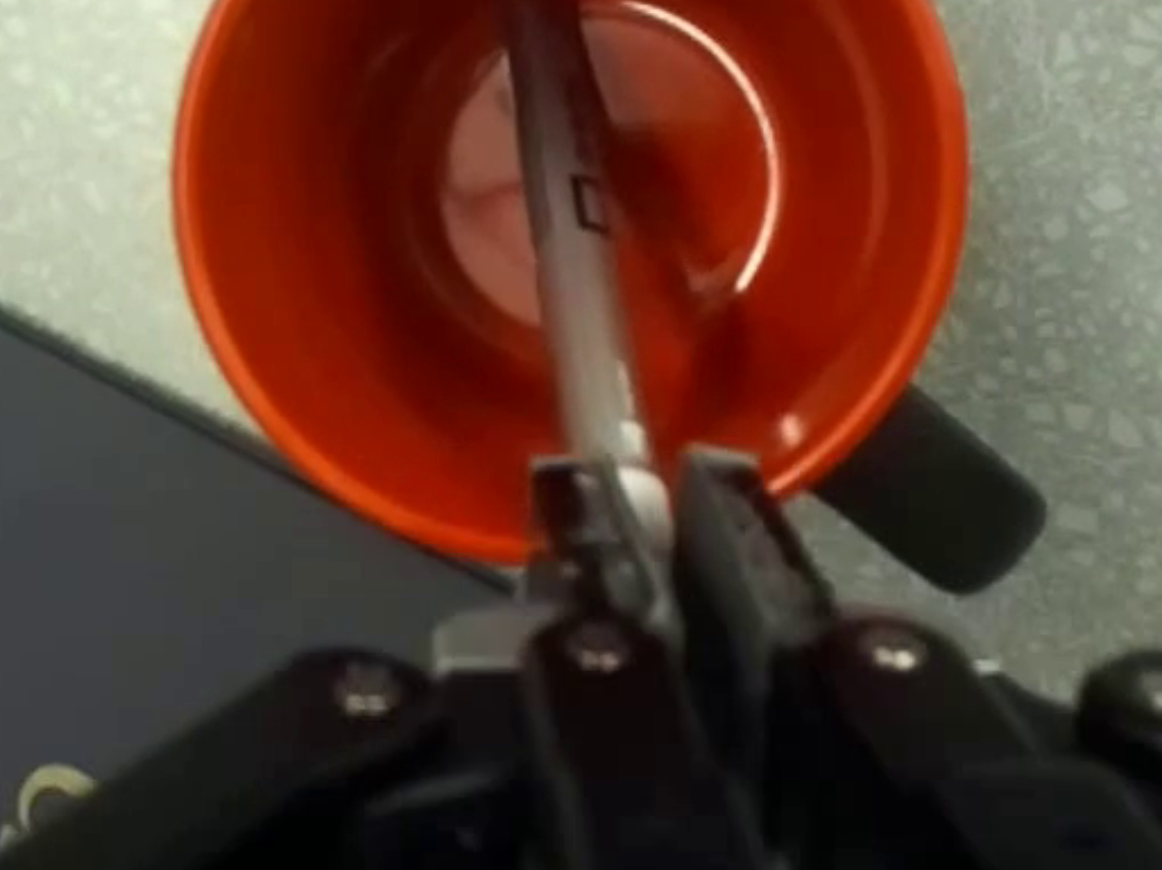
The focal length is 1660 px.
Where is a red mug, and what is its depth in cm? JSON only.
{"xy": [295, 295], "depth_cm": 21.6}
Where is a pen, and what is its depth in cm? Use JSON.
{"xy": [567, 202], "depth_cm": 20.2}
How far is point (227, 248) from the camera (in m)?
0.20
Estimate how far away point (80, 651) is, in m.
0.28
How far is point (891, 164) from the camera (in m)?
0.19
